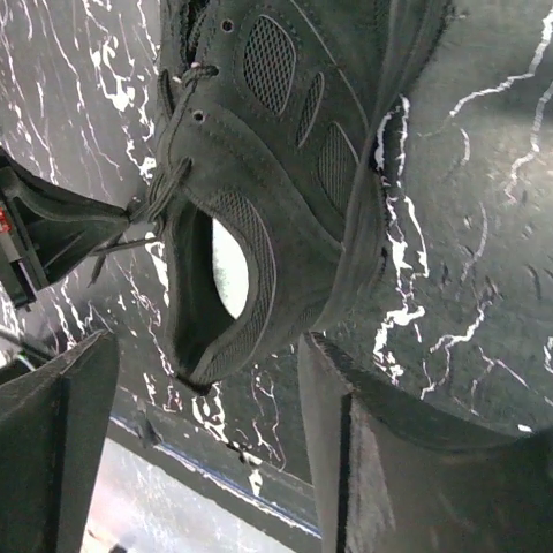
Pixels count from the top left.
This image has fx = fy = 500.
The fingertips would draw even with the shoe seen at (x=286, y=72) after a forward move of 0.08 meters.
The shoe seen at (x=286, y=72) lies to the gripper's right.
